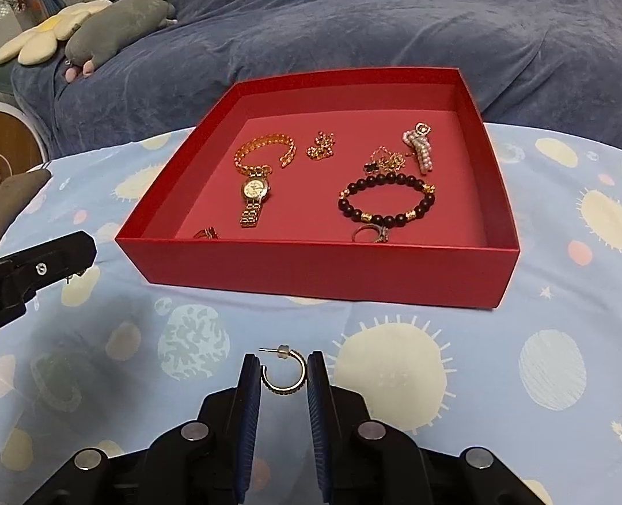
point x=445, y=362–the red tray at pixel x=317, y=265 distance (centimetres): 9
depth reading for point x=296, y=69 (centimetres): 70
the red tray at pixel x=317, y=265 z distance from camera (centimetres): 18
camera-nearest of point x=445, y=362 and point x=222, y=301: point x=445, y=362
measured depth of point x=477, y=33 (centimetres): 57
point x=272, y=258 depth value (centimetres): 19
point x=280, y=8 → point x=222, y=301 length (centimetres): 97
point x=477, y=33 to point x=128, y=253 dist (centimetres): 74
